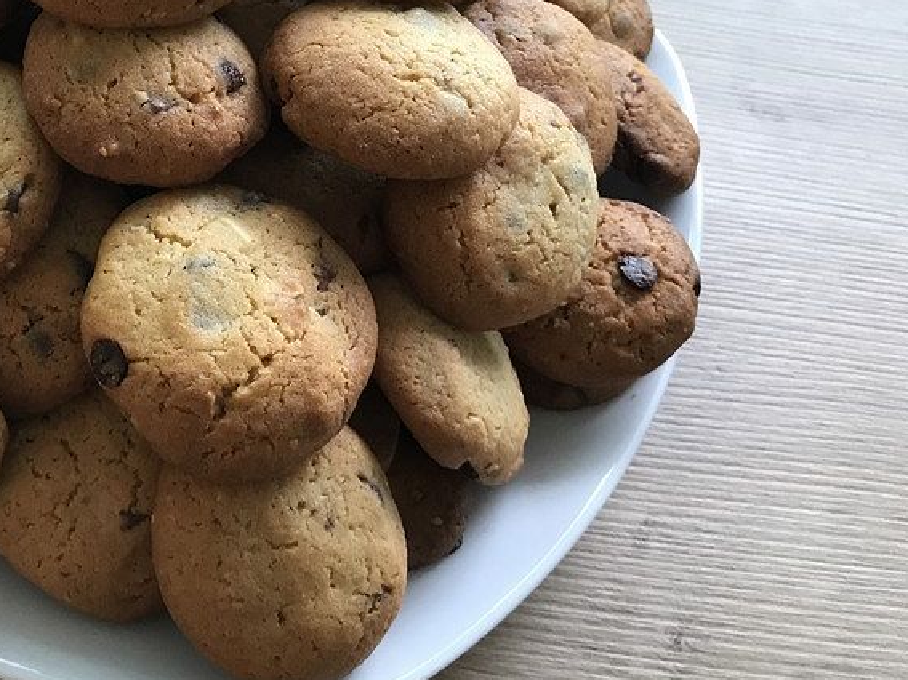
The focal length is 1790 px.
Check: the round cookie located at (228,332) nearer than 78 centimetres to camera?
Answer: Yes.
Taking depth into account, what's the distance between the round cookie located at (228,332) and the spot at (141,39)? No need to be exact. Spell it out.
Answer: Six centimetres.
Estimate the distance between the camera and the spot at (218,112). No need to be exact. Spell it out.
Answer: Thirty-five centimetres.
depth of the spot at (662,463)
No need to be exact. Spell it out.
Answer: Forty-two centimetres.
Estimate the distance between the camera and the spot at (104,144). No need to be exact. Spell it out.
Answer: Thirty-five centimetres.
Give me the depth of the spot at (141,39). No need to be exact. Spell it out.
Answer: Thirty-six centimetres.
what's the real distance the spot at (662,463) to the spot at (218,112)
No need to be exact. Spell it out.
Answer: Fifteen centimetres.
